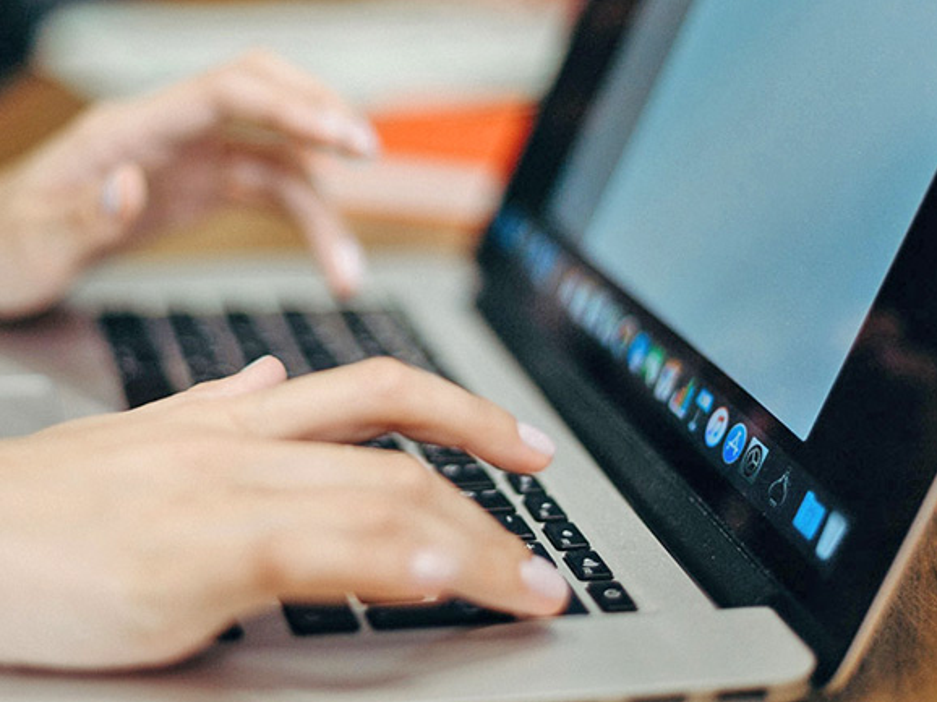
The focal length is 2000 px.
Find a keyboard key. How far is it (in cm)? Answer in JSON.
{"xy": [432, 616], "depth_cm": 39.9}
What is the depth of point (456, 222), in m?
0.693
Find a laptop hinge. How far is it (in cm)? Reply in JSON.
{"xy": [646, 474], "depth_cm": 46.2}
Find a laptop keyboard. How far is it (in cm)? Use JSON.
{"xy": [328, 347], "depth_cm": 54.8}
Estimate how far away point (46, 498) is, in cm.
38.9
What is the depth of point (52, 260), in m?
0.565
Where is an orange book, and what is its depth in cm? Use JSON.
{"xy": [435, 159], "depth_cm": 74.5}
